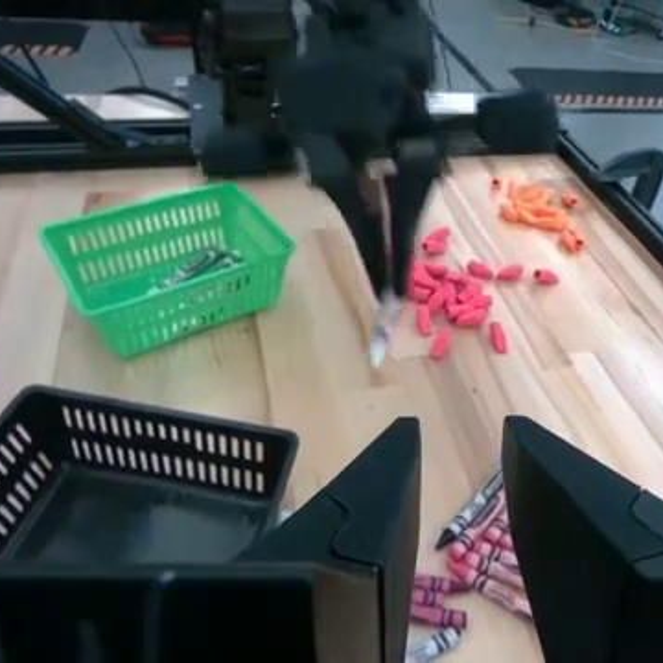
**Question:** Where would you grab the green tray at x=116, y=249, its left or right side, to pull it in toward the middle of the image?
**Answer:** Right.

**Question:** Pushing the black basket at x=96, y=481 from its left side in the image, would it travel toward the edge or the middle of the photo?
**Answer:** The middle.

**Question:** Which way, left or right, should the robot turn its wrist to bring the green tray at x=116, y=249 to the middle of the picture?
**Answer:** Left.

**Question:** Suppose the robot wants the thin crayon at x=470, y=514 to leave its view as fast as possible. Should it rotate the camera right or left?
**Answer:** Left.

